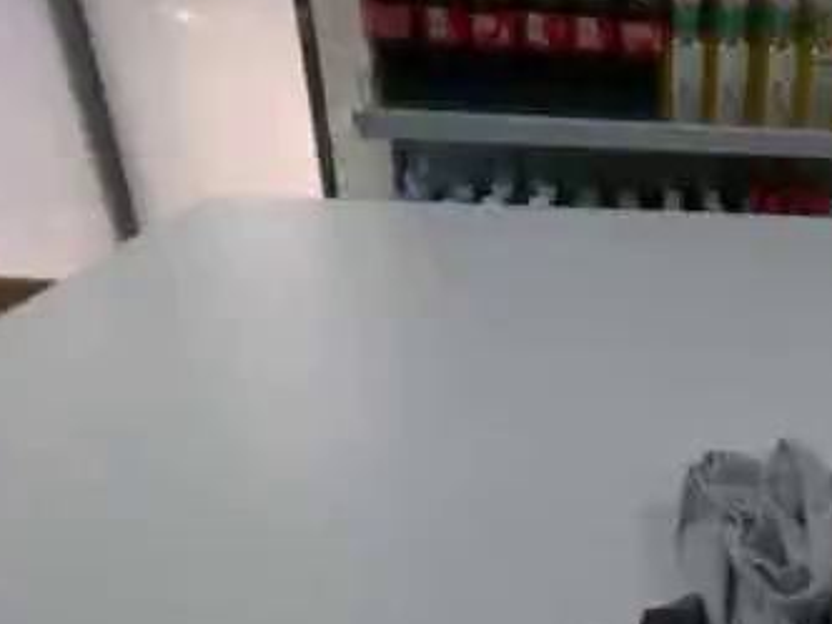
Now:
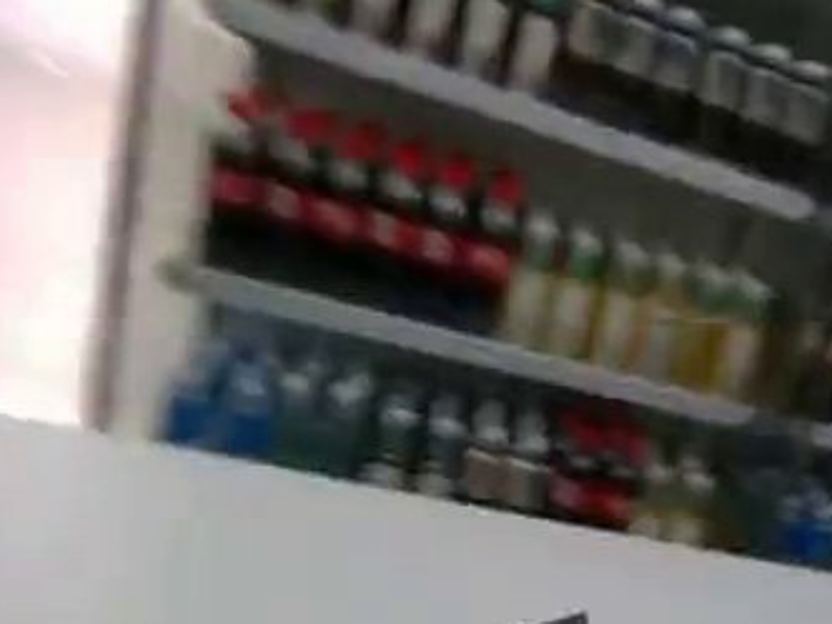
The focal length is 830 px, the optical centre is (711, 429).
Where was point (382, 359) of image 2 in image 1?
[561, 168]
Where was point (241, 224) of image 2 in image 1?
[407, 58]
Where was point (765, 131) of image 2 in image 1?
out of view
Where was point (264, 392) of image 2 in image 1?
hidden
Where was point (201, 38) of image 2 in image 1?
out of view
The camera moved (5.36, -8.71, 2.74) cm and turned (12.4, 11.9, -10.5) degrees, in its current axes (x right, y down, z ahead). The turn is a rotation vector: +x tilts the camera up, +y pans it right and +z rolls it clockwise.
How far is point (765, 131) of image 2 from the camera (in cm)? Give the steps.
Same point in image 1: out of view, so can't triangulate
Depth by eye ≈ 135.2 cm
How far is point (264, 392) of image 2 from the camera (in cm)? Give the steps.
Same point in image 1: hidden, so can't triangulate
Depth by eye ≈ 120.1 cm
